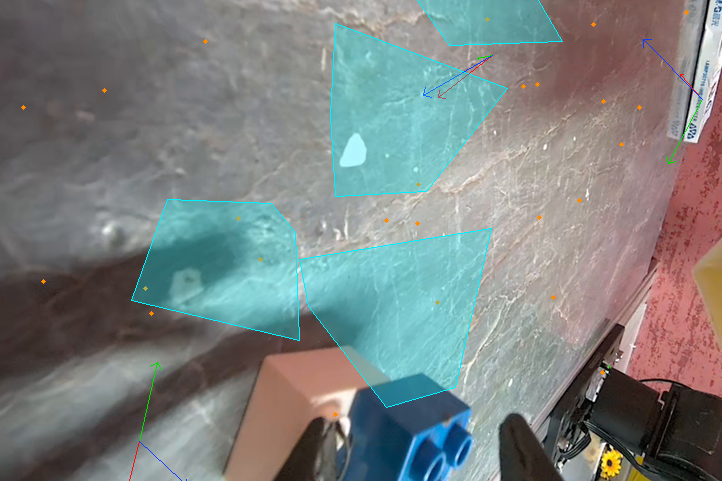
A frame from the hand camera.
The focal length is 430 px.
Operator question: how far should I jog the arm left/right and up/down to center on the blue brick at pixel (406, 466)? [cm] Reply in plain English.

About 0.3 cm to the left and 1.2 cm down.

